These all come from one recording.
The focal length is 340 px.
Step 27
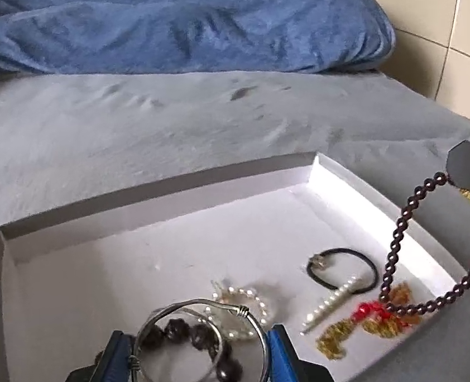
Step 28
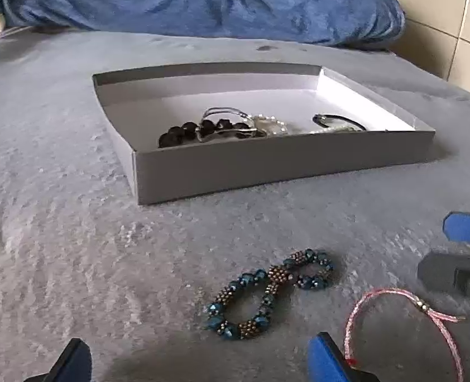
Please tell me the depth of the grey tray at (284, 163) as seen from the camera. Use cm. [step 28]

22.9 centimeters.

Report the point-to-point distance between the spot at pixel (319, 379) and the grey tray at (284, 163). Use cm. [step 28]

15.3 centimeters.

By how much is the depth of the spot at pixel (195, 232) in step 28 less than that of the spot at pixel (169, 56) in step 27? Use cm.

63.9 centimeters.

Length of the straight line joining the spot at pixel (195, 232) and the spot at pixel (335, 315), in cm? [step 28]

8.5 centimeters.

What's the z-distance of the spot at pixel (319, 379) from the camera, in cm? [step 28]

9.8 centimeters.

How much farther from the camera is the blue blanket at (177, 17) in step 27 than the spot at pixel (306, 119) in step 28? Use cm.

46.5 centimeters.

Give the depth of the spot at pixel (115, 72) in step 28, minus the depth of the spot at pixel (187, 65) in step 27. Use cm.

-52.9 centimeters.

